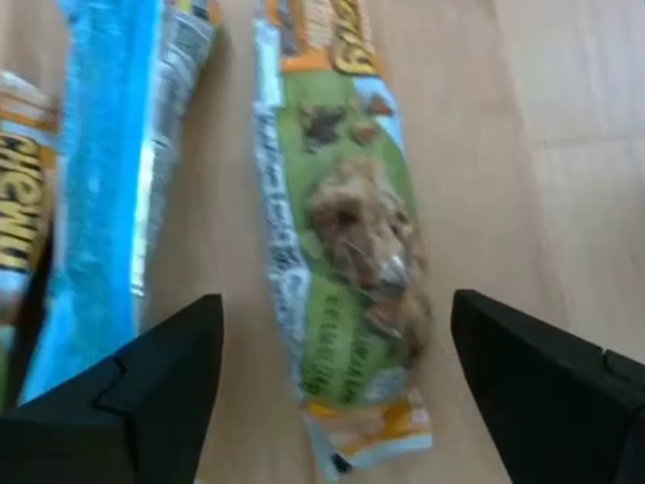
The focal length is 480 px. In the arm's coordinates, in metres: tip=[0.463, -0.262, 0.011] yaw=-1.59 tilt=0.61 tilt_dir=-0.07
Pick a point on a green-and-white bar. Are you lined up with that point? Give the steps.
Green-and-white bar: pixel (349, 219)
Where the gripper would land if lowered vertically: (334, 306)
Error right in the image ~ 0.001 m
Error up in the image ~ 0.014 m
Image right, in the arm's axes = (cos(yaw), sin(yaw)) = (cos(-1.59), sin(-1.59)) = (-0.019, -1.000)
Image up, in the arm's axes = (-sin(yaw), cos(yaw)) = (1.000, -0.019)
Move = error right * image right + error up * image up = 0.001 * (-0.019, -1.000) + 0.014 * (1.000, -0.019) = (0.014, -0.001) m
Target = tip + move = (0.463, -0.262) + (0.014, -0.001) = (0.477, -0.263) m
Distance to move = sqrt(0.014**2 + (-0.001)**2) = 0.014 m
Lined up (within 0.02 m)? 0.014 < 0.02, so yes
